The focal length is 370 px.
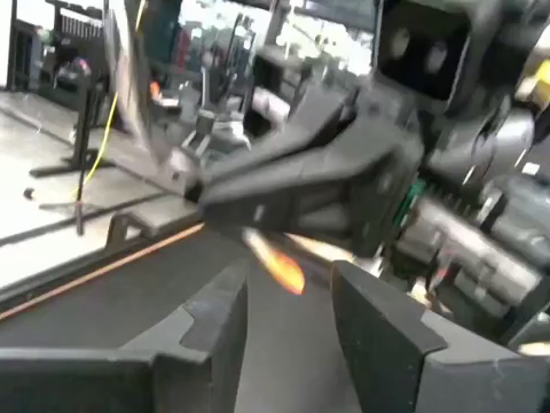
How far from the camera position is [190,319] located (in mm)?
67

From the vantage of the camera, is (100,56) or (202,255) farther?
(100,56)

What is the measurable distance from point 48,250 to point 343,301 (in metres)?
2.29

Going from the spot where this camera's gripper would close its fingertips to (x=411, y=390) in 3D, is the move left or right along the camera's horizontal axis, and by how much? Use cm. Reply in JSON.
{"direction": "right", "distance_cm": 1.9}

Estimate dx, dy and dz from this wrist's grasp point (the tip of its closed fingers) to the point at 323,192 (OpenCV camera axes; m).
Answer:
(0.015, -0.026, 0.038)

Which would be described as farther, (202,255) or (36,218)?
(36,218)

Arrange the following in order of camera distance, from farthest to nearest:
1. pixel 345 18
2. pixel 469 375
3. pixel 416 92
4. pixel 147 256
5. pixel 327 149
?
pixel 345 18, pixel 147 256, pixel 416 92, pixel 327 149, pixel 469 375

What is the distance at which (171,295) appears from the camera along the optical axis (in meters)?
0.47

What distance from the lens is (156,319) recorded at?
1.383 ft

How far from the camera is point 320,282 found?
62.7 centimetres

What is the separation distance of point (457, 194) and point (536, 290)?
45 millimetres

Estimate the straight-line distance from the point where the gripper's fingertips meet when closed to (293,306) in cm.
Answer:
44.6

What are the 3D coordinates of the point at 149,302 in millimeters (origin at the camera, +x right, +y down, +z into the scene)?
(-154, 117, 444)

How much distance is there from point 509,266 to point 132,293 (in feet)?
1.35

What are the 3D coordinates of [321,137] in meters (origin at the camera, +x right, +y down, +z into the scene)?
(0.019, -0.029, 0.157)

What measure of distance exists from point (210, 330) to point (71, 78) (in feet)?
9.10

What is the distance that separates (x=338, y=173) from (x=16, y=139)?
3.95 metres

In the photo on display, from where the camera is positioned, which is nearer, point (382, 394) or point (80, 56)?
point (382, 394)

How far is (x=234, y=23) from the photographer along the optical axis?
3.44m

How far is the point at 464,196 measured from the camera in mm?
155

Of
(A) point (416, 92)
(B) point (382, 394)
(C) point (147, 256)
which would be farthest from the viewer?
(C) point (147, 256)

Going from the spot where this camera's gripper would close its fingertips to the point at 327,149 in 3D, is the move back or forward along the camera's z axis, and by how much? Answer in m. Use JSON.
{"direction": "forward", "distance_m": 0.037}

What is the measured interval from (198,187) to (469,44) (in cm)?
11.8

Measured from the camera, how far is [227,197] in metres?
0.13

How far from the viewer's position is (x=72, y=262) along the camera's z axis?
44.7 cm

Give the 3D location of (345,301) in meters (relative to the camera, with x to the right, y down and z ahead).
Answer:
(0.017, 0.024, 0.093)

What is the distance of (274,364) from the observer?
16.55 inches
